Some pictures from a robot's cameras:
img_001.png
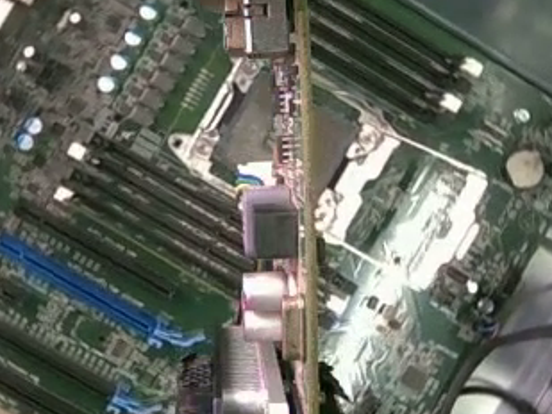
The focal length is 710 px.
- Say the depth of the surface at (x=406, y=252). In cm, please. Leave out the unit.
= 36.9
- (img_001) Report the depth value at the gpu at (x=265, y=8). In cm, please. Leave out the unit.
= 11.5
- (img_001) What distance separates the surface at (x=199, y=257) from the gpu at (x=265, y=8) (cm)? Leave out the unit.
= 25.3
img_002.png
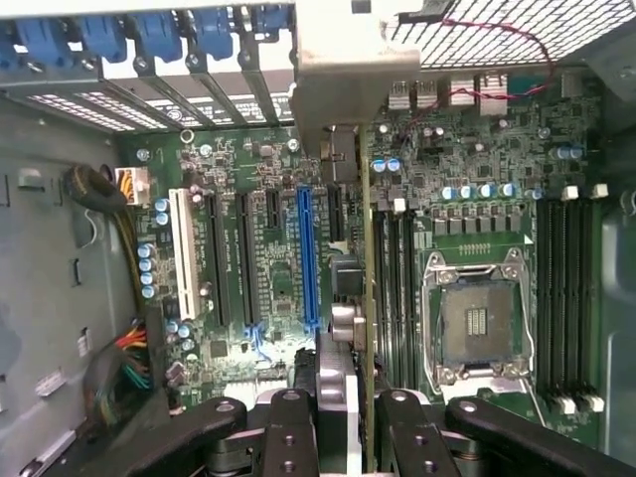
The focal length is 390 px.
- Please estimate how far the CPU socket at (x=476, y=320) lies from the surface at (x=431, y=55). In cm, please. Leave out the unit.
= 17.7
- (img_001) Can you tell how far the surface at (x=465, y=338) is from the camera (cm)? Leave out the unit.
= 37.9
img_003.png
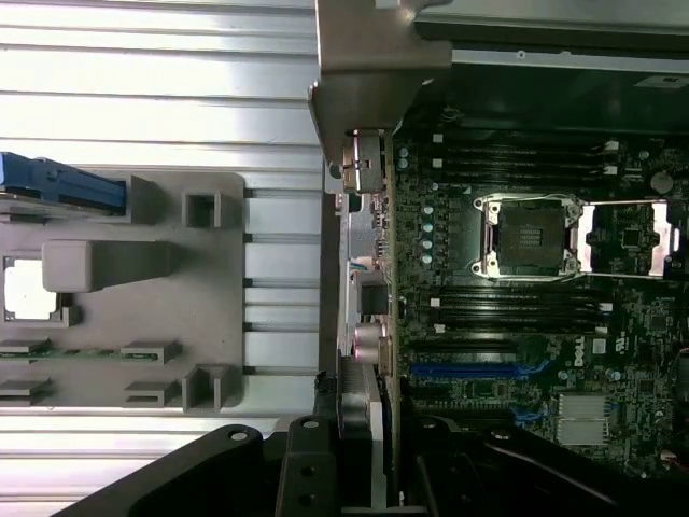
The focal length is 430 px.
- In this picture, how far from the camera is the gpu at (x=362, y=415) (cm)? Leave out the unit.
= 11.4
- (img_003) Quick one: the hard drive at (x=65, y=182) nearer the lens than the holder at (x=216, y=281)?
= yes
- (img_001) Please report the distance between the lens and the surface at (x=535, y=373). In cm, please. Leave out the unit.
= 40.1
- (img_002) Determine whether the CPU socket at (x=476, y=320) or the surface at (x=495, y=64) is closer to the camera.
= surface at (x=495, y=64)
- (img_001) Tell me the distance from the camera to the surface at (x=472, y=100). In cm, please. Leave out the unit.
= 36.7
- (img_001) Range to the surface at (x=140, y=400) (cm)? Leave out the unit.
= 36.0
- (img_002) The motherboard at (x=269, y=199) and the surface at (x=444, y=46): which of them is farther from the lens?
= motherboard at (x=269, y=199)
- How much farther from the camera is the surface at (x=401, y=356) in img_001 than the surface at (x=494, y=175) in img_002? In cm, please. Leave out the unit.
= 10.9
